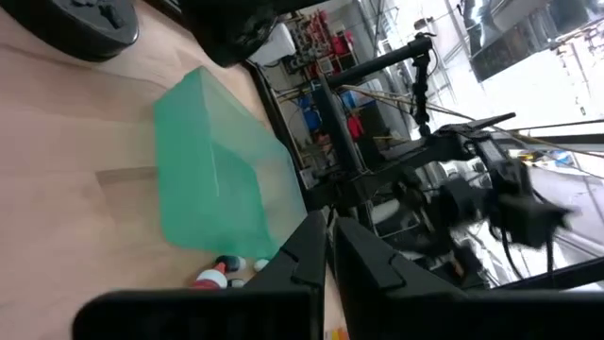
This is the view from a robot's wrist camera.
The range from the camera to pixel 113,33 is 28 cm.
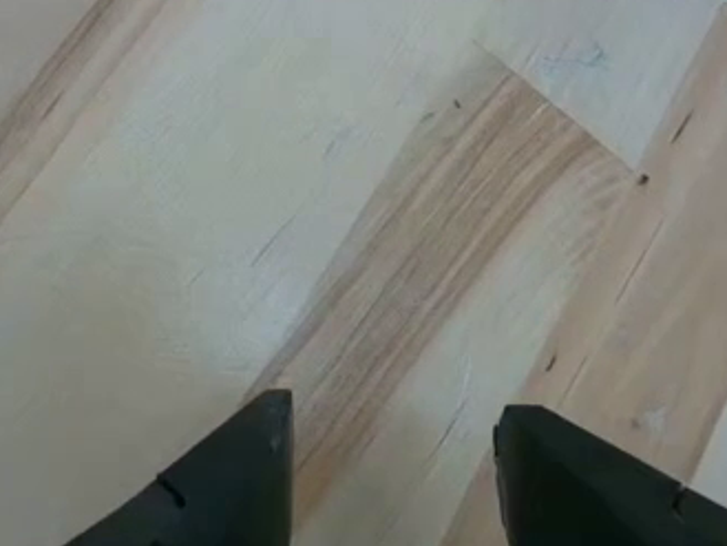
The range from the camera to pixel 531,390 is 14 cm.
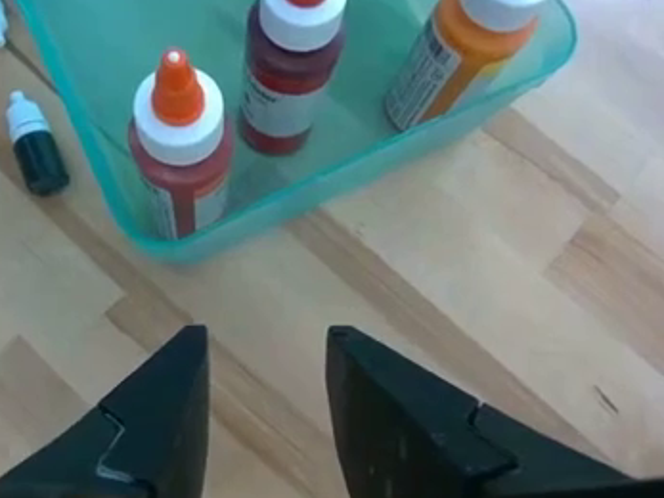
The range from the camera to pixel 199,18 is 30 cm.
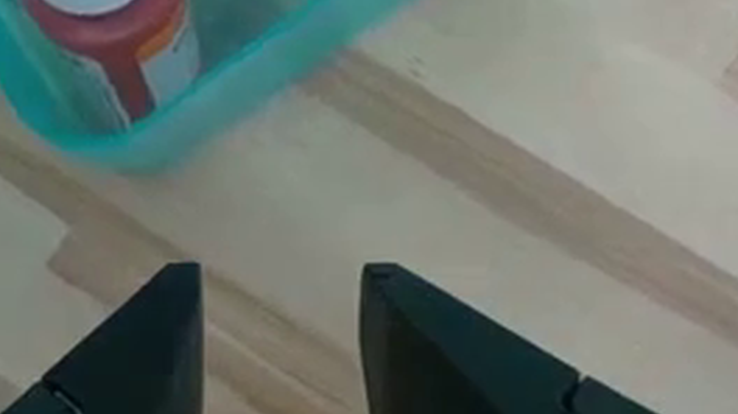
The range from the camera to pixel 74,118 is 25 cm.
